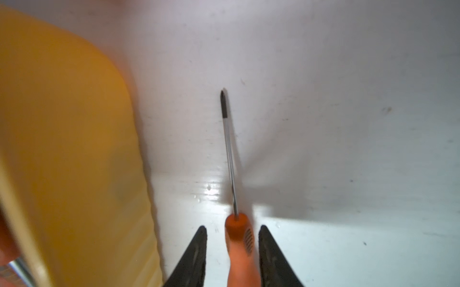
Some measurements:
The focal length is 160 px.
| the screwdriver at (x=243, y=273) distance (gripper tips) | 0.027 meters |
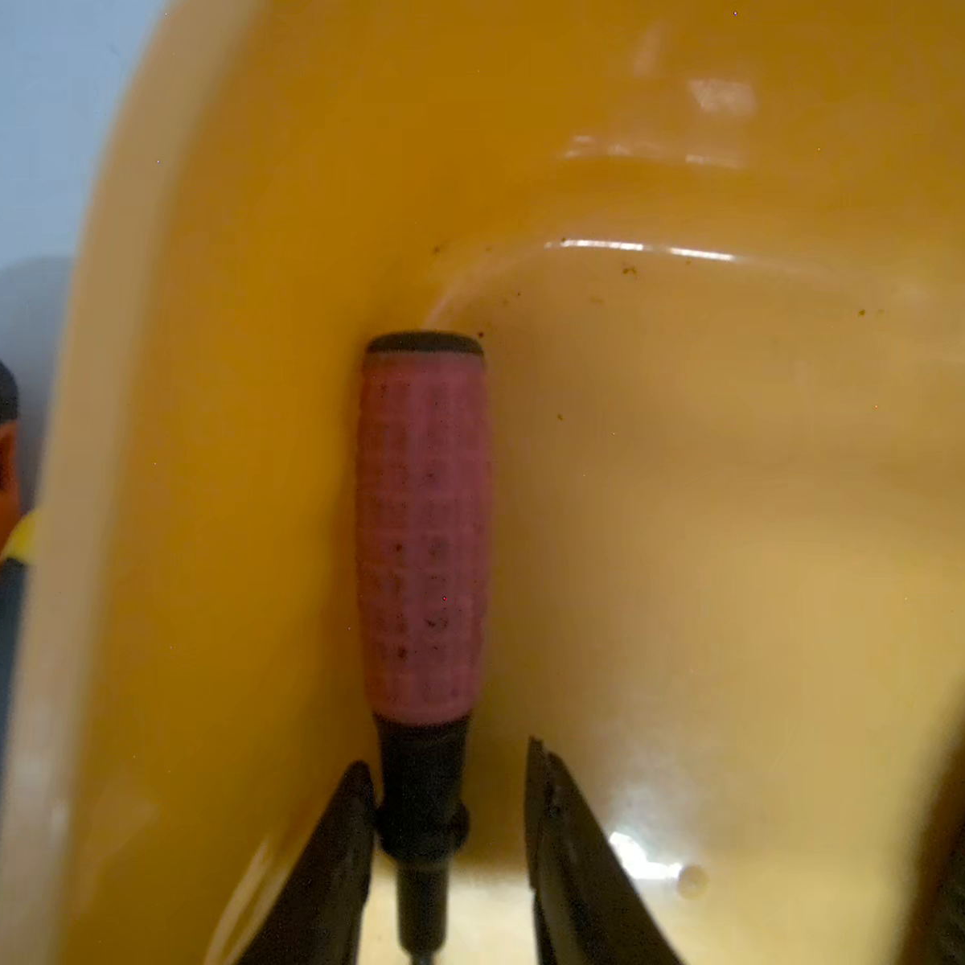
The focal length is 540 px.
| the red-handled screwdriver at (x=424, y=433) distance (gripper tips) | 0.059 meters |
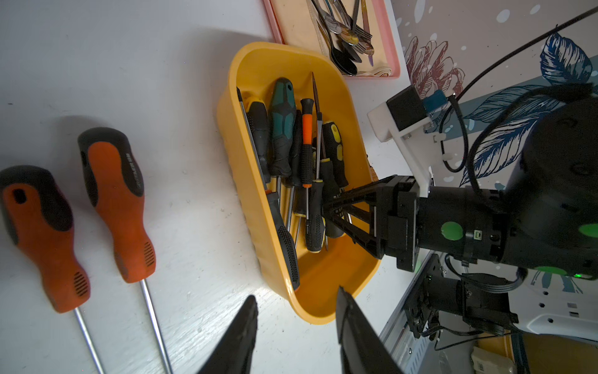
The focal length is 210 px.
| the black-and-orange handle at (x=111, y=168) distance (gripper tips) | 0.139 meters |
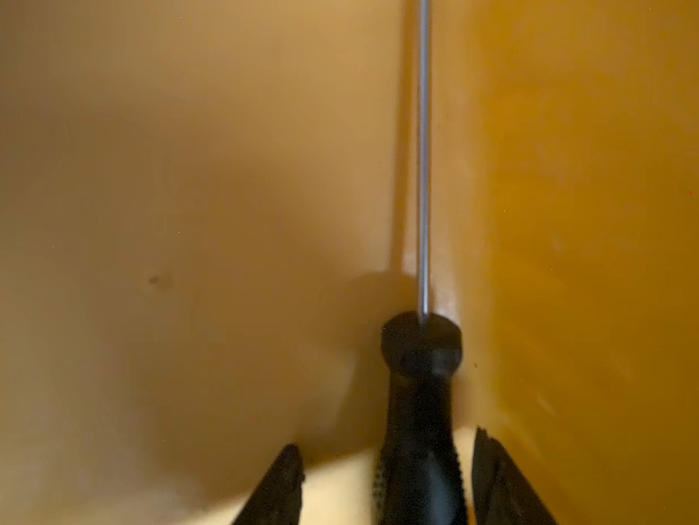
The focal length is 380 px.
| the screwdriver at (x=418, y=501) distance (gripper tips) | 0.014 meters |
